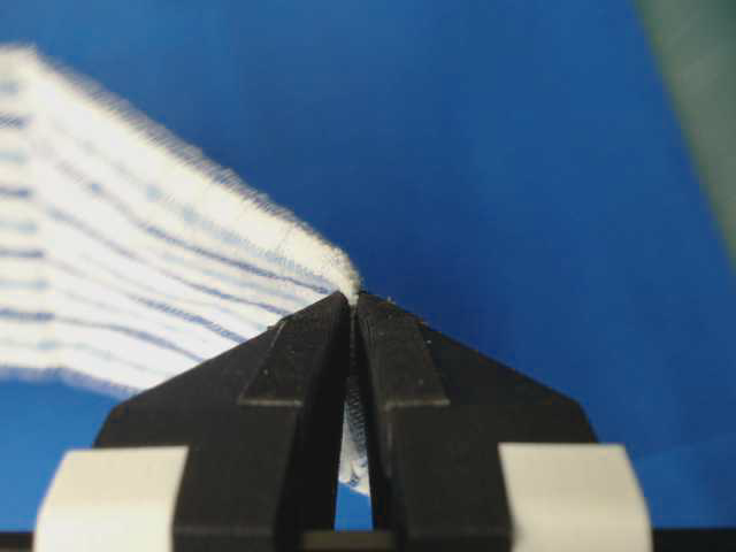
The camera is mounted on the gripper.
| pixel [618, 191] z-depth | 358 mm |
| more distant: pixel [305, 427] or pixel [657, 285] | Pixel [657, 285] |
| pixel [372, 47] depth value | 371 mm |
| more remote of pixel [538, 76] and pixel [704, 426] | Pixel [538, 76] |
